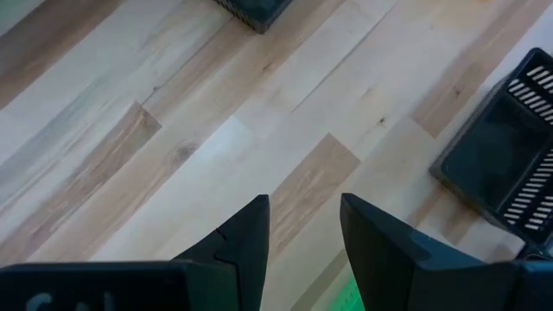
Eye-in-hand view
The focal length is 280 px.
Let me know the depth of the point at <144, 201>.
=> approximately 28.2 centimetres
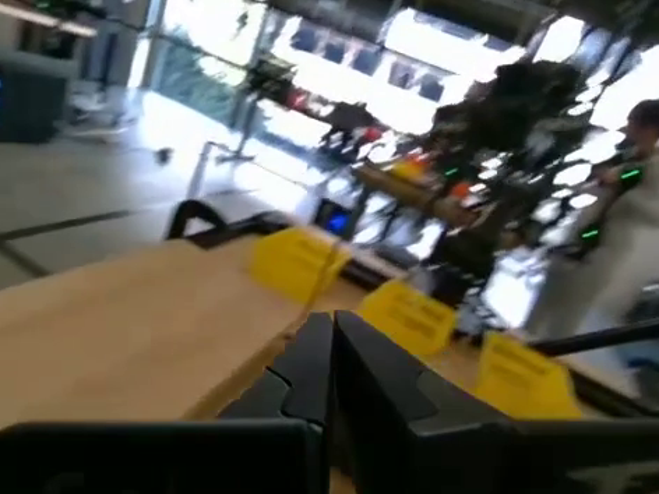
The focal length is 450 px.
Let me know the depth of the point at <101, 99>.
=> approximately 392.1 centimetres
